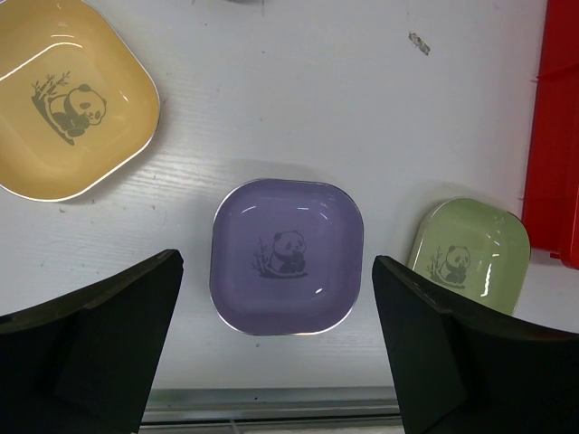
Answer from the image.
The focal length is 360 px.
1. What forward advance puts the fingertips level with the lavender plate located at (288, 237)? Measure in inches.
5.1
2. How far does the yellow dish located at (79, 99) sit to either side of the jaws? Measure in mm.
left: 177
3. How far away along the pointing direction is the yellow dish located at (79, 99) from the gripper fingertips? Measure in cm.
18.9
